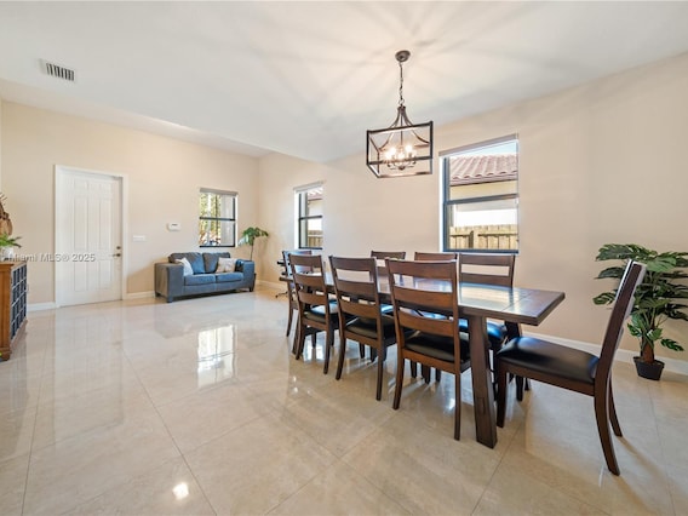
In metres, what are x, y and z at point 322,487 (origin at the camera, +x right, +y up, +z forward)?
(-0.10, -1.01, 1.25)

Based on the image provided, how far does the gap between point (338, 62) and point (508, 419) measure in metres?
2.96

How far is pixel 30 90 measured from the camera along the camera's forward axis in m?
3.61

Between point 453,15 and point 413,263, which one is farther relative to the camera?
point 453,15

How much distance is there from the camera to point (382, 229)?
4.52 meters

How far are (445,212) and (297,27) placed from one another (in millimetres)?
2726

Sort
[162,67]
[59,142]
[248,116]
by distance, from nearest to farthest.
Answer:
[162,67], [248,116], [59,142]

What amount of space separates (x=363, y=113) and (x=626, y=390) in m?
3.50

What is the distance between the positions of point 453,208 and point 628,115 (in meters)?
1.71

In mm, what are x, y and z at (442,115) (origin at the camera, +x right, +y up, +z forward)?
(1183, 1739, 3561)

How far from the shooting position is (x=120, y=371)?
2.27 meters

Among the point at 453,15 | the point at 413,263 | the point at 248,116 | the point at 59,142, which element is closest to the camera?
the point at 413,263

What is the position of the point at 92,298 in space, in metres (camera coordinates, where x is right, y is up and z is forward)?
(-4.47, -0.72, 4.75)

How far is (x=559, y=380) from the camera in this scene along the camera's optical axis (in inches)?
59.9

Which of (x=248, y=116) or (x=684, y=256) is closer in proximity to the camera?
(x=684, y=256)

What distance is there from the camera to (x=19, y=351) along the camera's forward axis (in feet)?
8.44

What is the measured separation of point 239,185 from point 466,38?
5.61 metres

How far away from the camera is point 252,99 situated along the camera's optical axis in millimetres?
3015

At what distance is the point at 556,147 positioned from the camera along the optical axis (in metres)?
3.07

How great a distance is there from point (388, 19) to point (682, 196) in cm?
280

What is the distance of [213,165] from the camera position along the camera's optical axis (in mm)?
6195

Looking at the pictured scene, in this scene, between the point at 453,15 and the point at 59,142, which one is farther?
the point at 59,142

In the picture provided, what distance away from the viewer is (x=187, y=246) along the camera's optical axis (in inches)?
230
